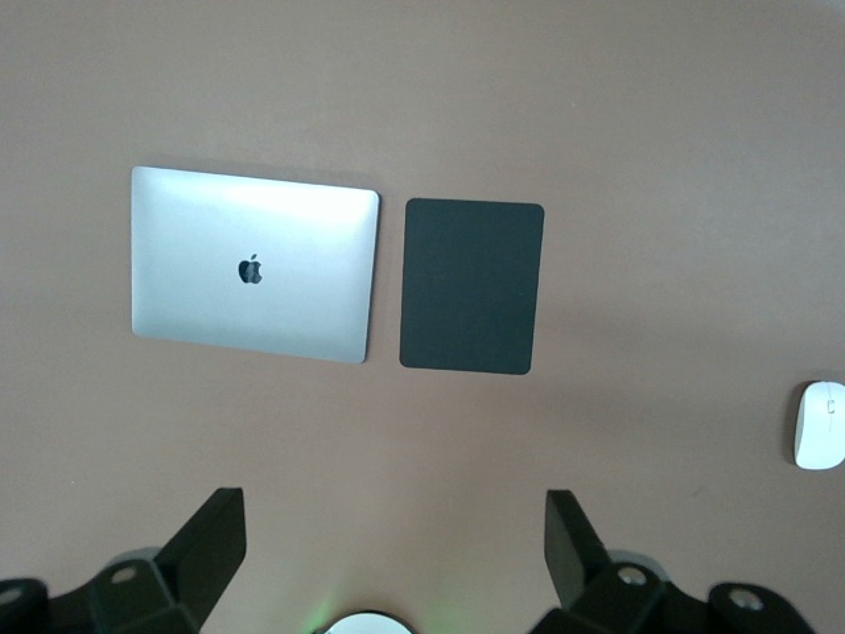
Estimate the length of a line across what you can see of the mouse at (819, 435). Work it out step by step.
True span ≈ 11.0 cm
Opposite edges: (819, 381), (819, 469)
Span in the image = 469 - 381 = 88 px
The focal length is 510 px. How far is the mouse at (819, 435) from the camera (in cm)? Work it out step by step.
Distance from the camera = focal length · true span / span in the image = 510 · 11.0 / 88 = 63.8 cm
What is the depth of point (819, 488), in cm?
64.7
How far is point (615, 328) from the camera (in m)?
0.62
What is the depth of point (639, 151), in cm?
58.7
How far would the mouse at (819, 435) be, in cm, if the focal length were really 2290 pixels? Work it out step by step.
Distance from the camera = focal length · true span / span in the image = 2290 · 11.0 / 88 = 286.2 cm
